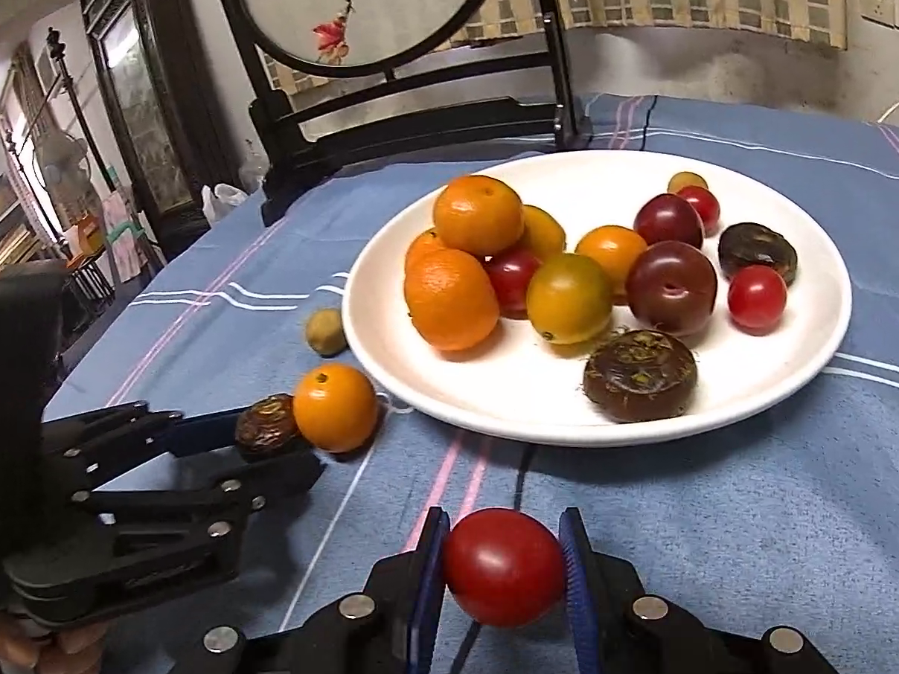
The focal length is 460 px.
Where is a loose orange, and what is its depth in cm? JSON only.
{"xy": [337, 407], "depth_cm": 17.4}
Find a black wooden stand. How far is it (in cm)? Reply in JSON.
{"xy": [416, 131], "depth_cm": 40.2}
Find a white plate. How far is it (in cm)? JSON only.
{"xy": [786, 390], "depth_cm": 12.9}
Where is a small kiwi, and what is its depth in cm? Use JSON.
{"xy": [326, 332], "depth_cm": 23.4}
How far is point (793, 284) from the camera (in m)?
0.19
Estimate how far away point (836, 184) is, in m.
0.28
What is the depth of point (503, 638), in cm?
13.0
